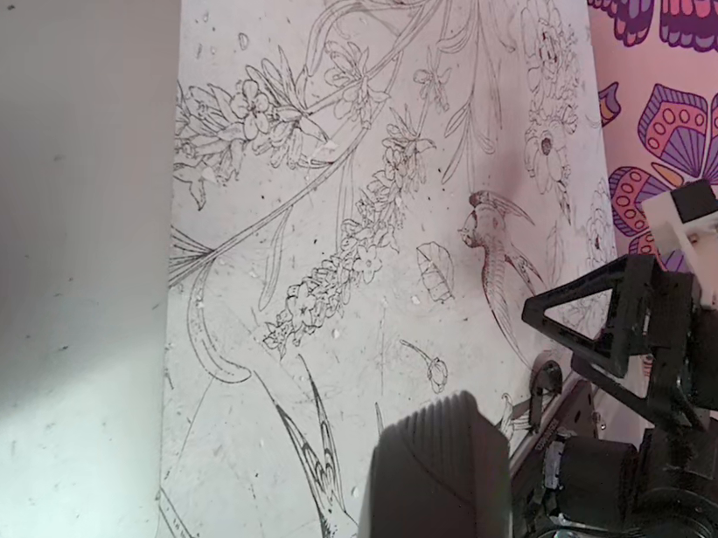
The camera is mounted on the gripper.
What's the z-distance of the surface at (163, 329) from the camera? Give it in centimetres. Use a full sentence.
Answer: Seen from the camera, the surface at (163, 329) lies at a depth of 22.3 cm.
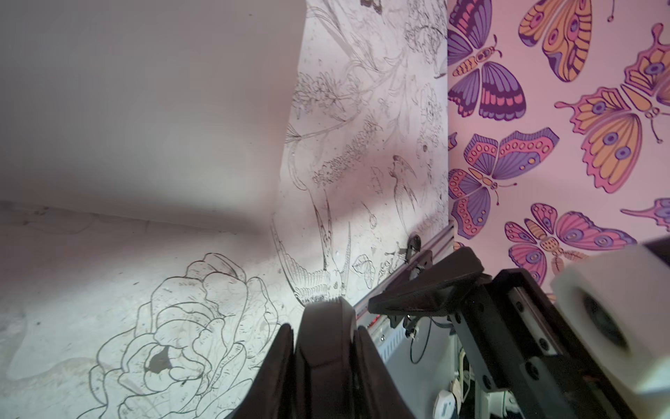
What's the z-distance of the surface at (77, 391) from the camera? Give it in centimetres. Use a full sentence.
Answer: Seen from the camera, the surface at (77, 391) lies at a depth of 12.6 cm.
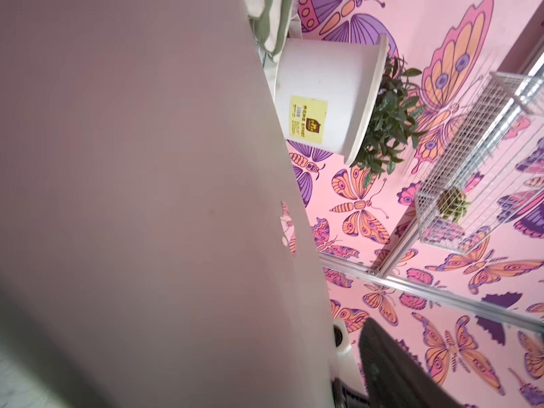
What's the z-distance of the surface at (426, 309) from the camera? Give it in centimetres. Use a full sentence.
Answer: Seen from the camera, the surface at (426, 309) lies at a depth of 79.4 cm.
